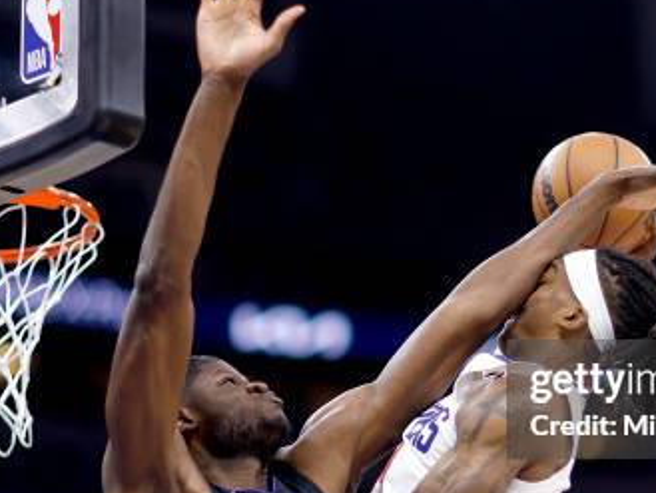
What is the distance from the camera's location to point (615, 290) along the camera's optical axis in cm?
758

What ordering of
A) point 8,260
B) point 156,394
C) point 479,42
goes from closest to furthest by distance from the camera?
point 156,394, point 8,260, point 479,42

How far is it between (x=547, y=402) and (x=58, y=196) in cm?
150

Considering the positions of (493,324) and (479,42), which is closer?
(493,324)

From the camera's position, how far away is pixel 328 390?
18.8 meters

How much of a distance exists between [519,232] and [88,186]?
251cm

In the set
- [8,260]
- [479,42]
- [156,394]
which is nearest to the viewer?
[156,394]

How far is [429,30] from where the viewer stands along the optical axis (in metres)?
20.2

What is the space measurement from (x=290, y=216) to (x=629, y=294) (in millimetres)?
11272

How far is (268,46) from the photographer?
268 inches

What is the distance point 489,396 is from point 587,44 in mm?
13253

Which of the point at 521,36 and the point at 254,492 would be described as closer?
the point at 254,492

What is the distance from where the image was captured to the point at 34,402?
17524 mm

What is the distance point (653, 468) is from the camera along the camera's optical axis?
62.0 feet

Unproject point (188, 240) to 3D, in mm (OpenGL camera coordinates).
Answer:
(-260, 11, -6753)

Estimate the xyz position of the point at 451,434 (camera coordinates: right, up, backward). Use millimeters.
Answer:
(255, -387, -7470)

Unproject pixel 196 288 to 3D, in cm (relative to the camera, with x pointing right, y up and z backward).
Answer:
(-66, -21, -1812)

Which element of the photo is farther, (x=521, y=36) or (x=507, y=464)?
(x=521, y=36)

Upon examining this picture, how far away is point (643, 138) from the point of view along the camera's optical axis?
1920 cm

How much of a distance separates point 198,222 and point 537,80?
13484 mm

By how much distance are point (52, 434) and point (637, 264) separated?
1005 centimetres

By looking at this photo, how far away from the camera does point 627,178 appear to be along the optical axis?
25.9 feet

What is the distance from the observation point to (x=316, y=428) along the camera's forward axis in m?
8.23
